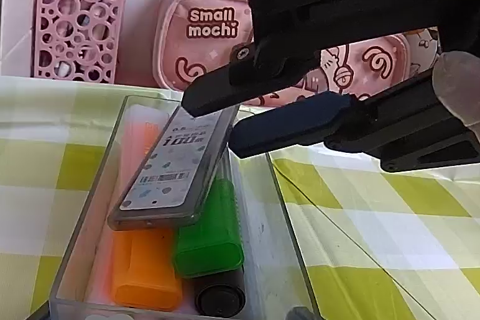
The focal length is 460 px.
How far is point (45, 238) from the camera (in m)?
0.20
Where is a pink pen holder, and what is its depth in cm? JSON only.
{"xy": [79, 23], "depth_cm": 34.8}
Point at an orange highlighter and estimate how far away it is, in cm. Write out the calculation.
Position in the image: (143, 266)
Endpoints: (111, 269), (174, 269)
Span in pixels = 174 - 111 = 63 px
Physical span: about 2.1 cm
Distance from the camera = focal length * physical span / span in pixels = 460 * 2.1 / 63 = 15.3 cm
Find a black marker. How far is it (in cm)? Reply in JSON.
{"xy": [221, 296], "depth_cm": 15.2}
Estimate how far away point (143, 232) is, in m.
0.16
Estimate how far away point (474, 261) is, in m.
0.24
